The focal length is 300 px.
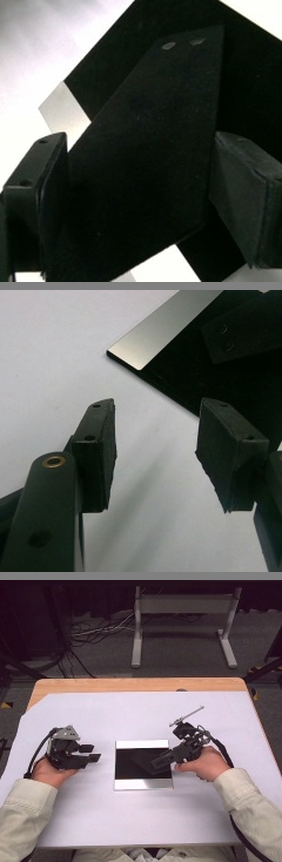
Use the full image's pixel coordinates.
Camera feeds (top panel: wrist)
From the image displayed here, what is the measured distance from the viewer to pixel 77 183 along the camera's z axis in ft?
0.298

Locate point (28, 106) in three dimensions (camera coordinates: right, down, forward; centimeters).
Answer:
(-8.8, -2.7, 22.5)

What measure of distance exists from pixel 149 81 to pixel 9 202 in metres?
0.081

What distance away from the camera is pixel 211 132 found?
90 millimetres

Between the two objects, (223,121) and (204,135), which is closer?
(204,135)

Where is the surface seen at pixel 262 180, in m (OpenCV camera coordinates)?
(0.028, 0.009, 0.072)

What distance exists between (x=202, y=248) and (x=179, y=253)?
0.012 metres

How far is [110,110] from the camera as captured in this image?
11.8cm

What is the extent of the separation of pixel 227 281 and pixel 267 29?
0.400 ft

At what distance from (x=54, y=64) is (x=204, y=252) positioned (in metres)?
0.166

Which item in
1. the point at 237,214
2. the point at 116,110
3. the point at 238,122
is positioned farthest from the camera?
the point at 238,122

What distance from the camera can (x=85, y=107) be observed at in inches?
7.68

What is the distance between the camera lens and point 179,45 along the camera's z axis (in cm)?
16.1

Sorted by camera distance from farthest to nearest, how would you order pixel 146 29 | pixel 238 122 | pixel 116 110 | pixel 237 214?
pixel 146 29 → pixel 238 122 → pixel 116 110 → pixel 237 214

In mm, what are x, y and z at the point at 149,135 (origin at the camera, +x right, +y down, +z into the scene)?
(2, -2, 96)

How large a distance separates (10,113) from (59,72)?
0.185ft

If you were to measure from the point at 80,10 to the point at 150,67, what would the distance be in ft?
0.365

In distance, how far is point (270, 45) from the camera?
15.0cm

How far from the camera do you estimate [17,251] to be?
0.068 m

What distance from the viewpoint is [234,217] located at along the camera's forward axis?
86 mm

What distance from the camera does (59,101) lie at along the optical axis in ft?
0.685

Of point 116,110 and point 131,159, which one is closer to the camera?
point 131,159

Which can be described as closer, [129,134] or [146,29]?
[129,134]
